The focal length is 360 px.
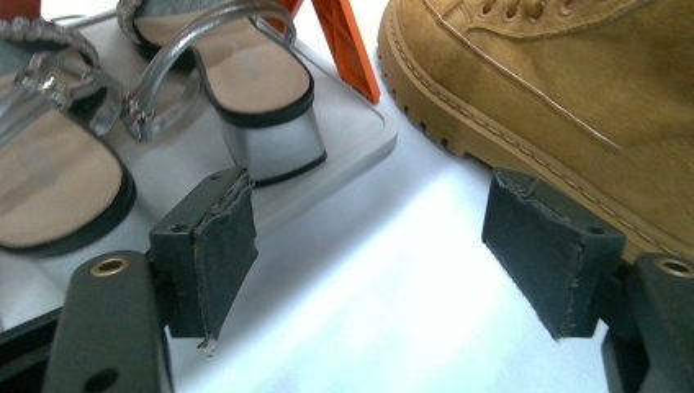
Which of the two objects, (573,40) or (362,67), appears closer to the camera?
(573,40)

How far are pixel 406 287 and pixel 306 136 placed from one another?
9.4 centimetres

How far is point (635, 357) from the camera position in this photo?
0.207 feet

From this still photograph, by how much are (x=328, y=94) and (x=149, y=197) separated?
131mm

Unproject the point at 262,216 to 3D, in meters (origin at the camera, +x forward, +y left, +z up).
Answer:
(0.191, 0.044, -0.011)

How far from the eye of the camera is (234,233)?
9.1 centimetres

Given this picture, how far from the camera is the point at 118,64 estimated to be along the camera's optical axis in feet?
0.85

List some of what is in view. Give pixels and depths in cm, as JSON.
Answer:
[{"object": "low grey tray", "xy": [352, 136], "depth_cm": 22.6}, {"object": "silver-strapped sandal", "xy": [246, 81], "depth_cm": 17.6}]

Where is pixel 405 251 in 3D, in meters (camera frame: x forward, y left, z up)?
(0.194, -0.033, -0.030)

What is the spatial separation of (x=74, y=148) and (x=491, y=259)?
0.21 meters

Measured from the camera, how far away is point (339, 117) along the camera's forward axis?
0.772 feet

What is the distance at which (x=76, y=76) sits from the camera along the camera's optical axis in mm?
137

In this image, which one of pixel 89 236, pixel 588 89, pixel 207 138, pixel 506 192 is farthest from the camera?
pixel 207 138

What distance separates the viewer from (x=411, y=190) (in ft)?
0.71

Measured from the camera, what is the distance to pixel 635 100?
0.14m

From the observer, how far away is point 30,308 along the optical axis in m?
0.16

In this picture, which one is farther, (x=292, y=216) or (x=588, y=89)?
(x=292, y=216)

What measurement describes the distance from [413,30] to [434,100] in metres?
0.05
